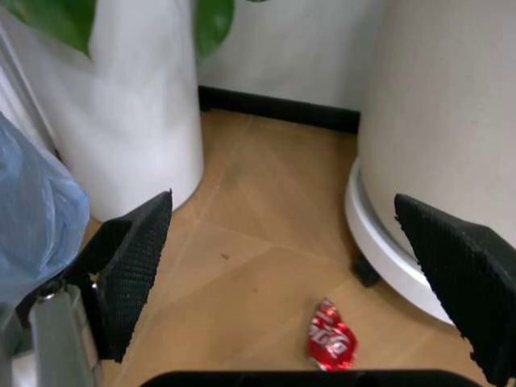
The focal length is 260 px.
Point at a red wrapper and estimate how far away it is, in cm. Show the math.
Position in the image: (330, 343)
Endpoints: (308, 352), (347, 326)
Size in the image = sqrt((347 - 308)^2 + (352 - 326)^2) = 47 px
Real size ≈ 7.6 cm
Distance = focal length * real size / size in the image = 260 * 7.6 / 47 = 42.0 cm
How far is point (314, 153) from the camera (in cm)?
81.9
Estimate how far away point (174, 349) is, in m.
0.483
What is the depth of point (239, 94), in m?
0.954
